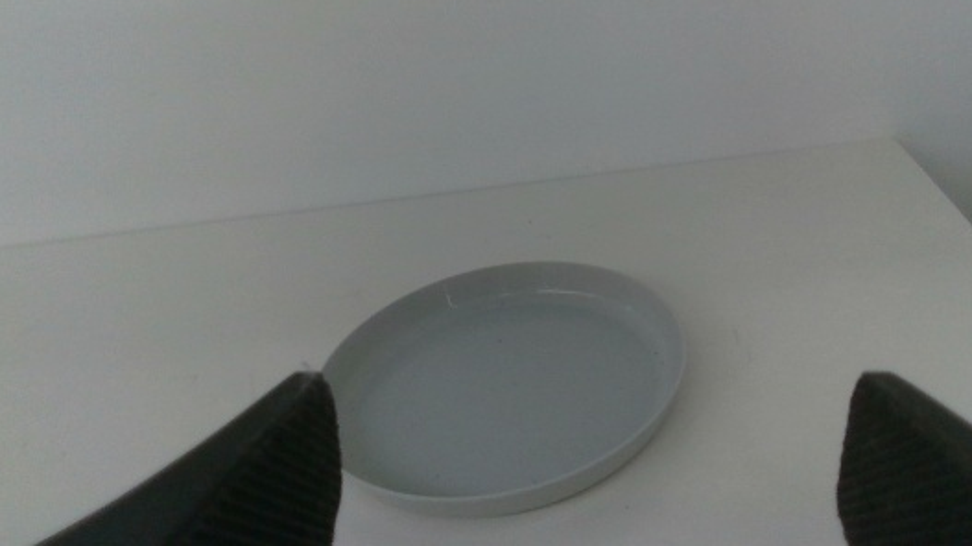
The off-center distance of the grey bowl at (502, 379) from the gripper centerline is 3.0 cm to the left.
Ignoring sideways offset, the grey bowl at (502, 379) is ahead of the fingertips along the tool axis by 27.0 cm.
